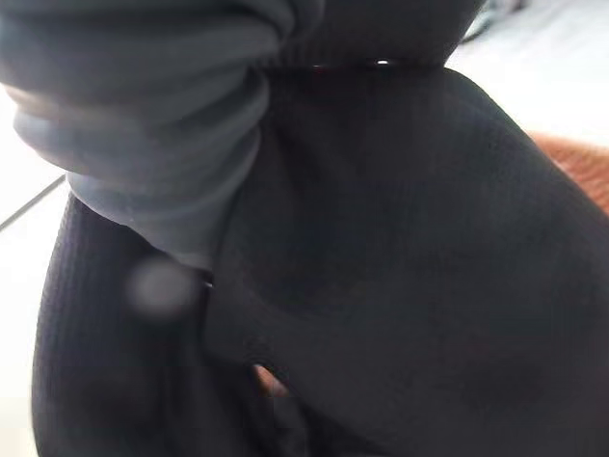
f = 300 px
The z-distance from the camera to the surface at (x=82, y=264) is 7cm.
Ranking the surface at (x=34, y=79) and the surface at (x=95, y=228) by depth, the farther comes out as the surface at (x=95, y=228).
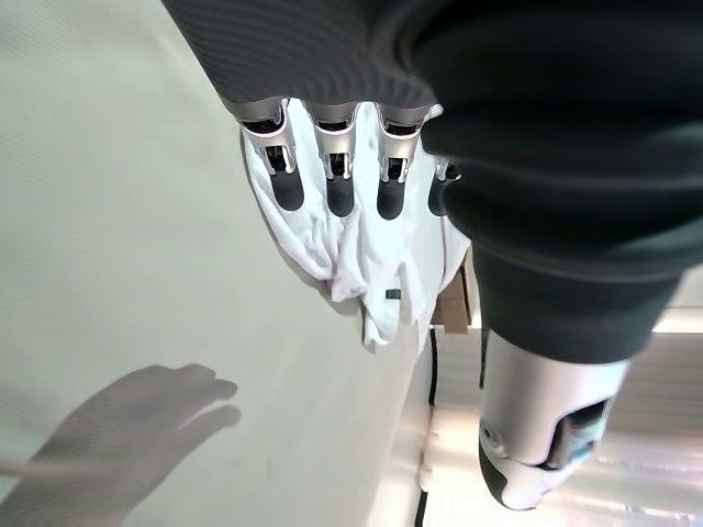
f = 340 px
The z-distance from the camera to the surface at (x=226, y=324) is 25cm.
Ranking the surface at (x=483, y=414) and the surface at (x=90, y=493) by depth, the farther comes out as the surface at (x=90, y=493).
